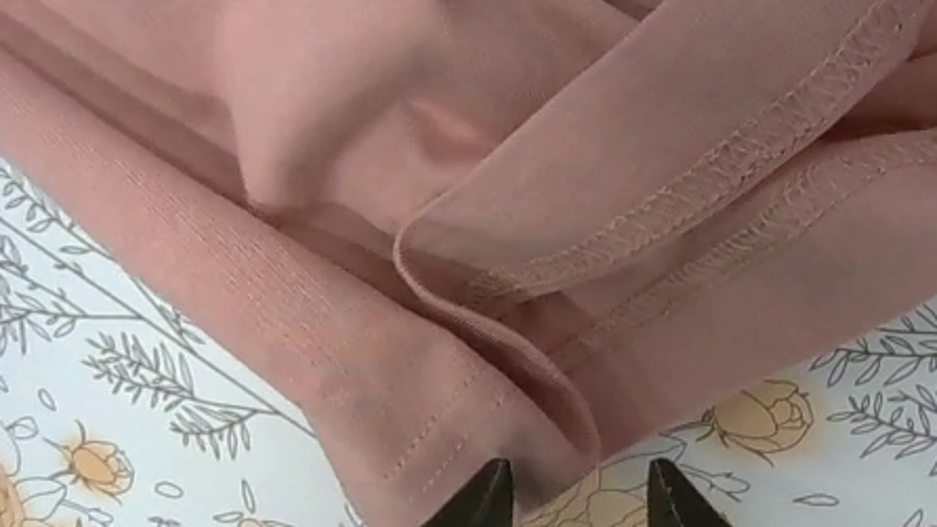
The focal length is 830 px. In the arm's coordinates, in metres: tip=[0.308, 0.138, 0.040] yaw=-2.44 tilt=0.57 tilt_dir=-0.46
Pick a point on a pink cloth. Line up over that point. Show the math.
Pink cloth: at (526, 152)
Spot straight below the gripper: (589, 456)
Error right in the image ≈ -0.004 m
Error up in the image ≈ 0.057 m
Image right, in the arm's axes = (cos(yaw), sin(yaw)) = (cos(-2.44), sin(-2.44)) = (-0.764, -0.645)
Image up, in the arm's axes = (-sin(yaw), cos(yaw)) = (0.645, -0.764)
Move = error right · image right + error up · image up = -0.004 · (-0.764, -0.645) + 0.057 · (0.645, -0.764) = (0.040, -0.041) m
Goal = tip + move = (0.308, 0.138) + (0.040, -0.041) = (0.348, 0.097) m
Length of the move = √(0.040² + (-0.041)²) = 0.057 m
Lined up already (within 0.02 m)? 0.057 ≥ 0.02, so no
